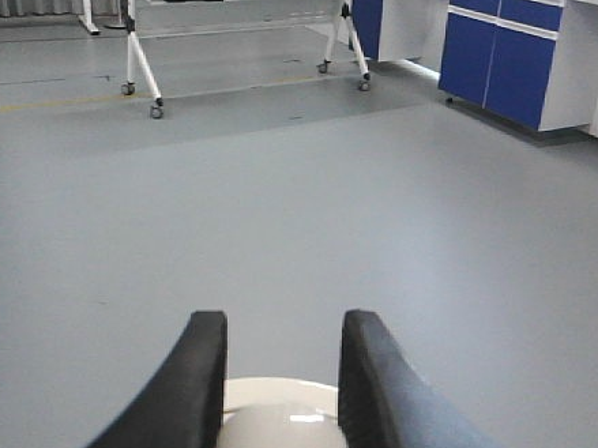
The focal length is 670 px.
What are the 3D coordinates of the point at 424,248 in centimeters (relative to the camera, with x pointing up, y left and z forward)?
(-8.3, -42.5, 231.5)

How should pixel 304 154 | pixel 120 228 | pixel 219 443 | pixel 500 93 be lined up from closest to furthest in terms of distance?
pixel 219 443 → pixel 120 228 → pixel 304 154 → pixel 500 93

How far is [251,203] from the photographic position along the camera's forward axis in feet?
8.44

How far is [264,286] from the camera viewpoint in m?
2.06

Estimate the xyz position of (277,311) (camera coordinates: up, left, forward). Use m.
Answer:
(-0.250, 0.063, 1.948)

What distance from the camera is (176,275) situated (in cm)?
209.1

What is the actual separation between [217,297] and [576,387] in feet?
3.23

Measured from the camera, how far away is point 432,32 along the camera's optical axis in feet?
13.86

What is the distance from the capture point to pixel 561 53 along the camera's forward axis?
3017 millimetres

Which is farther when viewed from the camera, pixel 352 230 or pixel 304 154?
pixel 304 154

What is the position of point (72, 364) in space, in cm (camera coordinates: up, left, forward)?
(-35.2, 56.8, 170.5)

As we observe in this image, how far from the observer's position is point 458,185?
2801mm

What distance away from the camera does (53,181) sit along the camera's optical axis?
2685 mm

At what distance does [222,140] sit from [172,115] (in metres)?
0.48

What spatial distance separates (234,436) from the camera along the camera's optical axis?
9.8 centimetres

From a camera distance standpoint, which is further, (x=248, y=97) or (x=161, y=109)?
(x=248, y=97)

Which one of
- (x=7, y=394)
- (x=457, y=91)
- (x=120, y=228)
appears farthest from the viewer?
(x=457, y=91)

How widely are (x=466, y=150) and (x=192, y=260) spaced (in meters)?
1.57

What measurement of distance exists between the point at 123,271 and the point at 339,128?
5.295 ft

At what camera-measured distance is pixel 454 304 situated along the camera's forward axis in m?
2.02

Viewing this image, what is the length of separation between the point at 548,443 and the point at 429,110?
7.882ft

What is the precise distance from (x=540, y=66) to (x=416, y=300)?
160.0 cm

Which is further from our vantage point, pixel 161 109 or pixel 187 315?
pixel 161 109
